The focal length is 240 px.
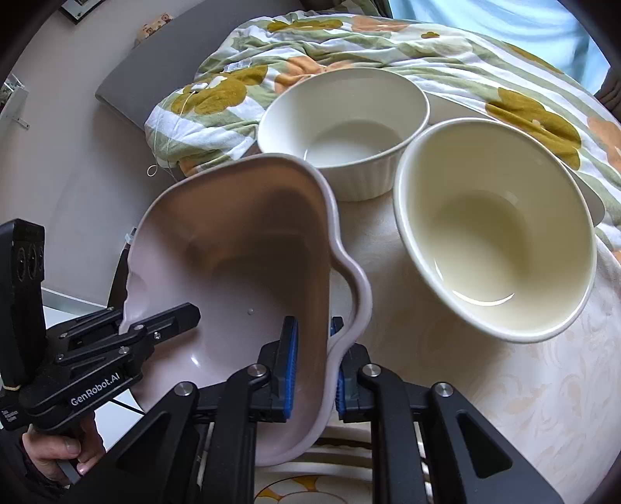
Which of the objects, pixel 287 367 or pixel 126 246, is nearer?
pixel 287 367

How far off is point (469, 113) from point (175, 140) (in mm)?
638

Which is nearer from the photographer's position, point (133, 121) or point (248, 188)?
point (248, 188)

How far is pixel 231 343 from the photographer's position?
153 mm

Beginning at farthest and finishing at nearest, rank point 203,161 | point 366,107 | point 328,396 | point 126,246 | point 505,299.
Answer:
1. point 126,246
2. point 203,161
3. point 366,107
4. point 505,299
5. point 328,396

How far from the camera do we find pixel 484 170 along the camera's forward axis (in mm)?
97

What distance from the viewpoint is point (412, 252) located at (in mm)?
82

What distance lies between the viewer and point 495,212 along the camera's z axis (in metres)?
0.11

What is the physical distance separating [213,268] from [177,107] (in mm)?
654

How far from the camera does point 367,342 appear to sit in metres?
0.13

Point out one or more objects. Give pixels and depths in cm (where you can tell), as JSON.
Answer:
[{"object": "pink dish", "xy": [241, 279], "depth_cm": 16.5}, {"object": "counter", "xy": [485, 388], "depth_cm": 9.3}, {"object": "cream bowl", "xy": [497, 233], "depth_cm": 10.9}, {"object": "flowered quilt", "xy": [388, 43]}, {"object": "ribbed white bowl", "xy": [346, 132], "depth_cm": 17.2}]

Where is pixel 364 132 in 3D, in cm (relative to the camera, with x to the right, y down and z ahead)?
(4.2, -10.5, 16.5)

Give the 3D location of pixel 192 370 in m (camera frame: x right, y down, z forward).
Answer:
(-0.085, 0.076, 0.143)

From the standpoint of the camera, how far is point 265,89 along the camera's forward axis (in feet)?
1.65

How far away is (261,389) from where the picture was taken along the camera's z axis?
71 mm

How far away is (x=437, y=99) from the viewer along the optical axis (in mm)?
122

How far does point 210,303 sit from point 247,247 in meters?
0.05

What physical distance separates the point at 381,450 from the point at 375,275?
103 mm
